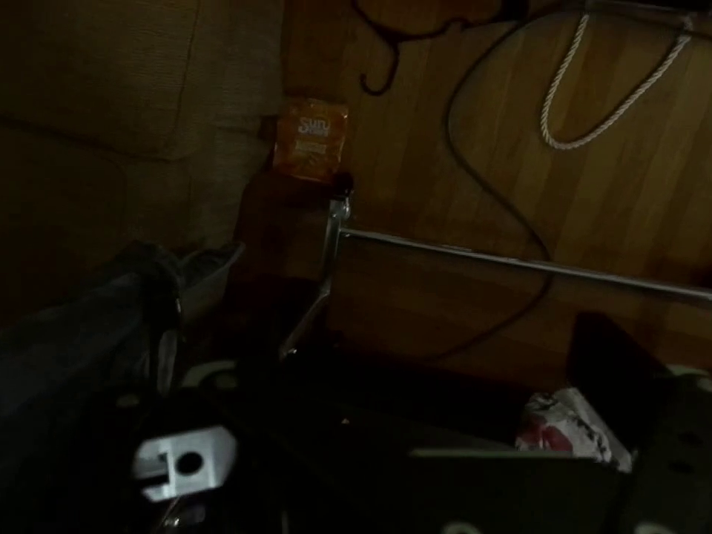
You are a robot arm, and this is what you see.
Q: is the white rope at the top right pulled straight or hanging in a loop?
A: It's hanging in a loop.
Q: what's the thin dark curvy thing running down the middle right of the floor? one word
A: Cable
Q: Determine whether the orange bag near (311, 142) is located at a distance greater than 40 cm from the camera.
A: yes
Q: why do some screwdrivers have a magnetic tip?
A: It holds steel screws on the tip so they don't drop while you're starting them.
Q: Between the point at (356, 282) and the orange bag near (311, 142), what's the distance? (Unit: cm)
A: around 28.8 cm
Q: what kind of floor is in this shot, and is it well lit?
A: It's a wood-look floor with plank lines, and the scene is dimly lit.
